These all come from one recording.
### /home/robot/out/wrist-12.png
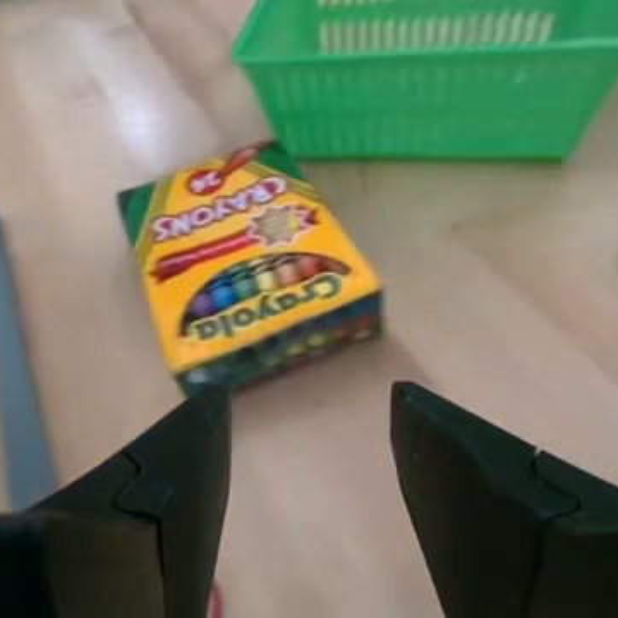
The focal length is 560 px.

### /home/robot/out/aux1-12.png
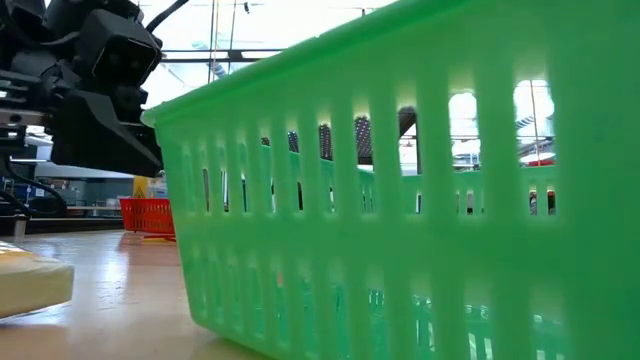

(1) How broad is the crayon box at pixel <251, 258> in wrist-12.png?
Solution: 7.1 cm
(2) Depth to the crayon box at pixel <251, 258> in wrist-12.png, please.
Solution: 19.4 cm
